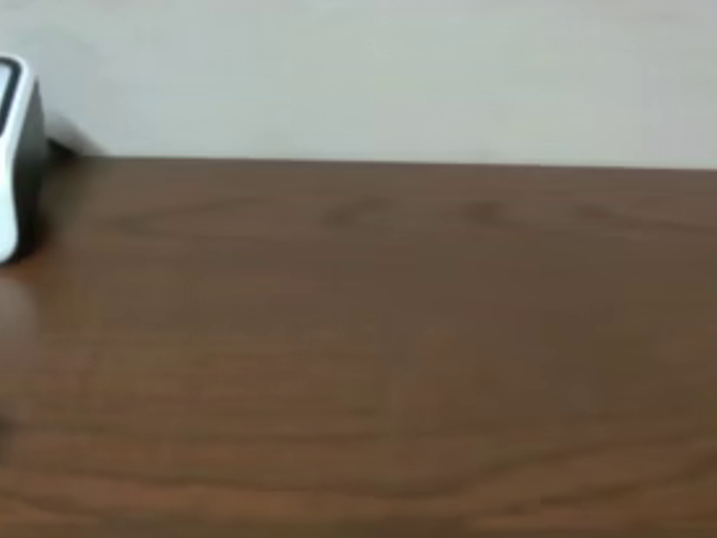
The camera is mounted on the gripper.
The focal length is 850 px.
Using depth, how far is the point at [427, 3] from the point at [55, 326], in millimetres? Straight line: 323 millimetres.
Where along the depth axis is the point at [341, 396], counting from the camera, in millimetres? 385 millimetres.
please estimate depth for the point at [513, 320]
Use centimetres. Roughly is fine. It's roughly 44 centimetres from the lens.
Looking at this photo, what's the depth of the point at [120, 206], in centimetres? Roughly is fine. The camera is 55 centimetres from the point at [120, 206].
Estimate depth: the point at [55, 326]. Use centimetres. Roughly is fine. Somewhere near 43 centimetres.
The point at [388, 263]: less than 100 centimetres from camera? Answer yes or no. Yes.
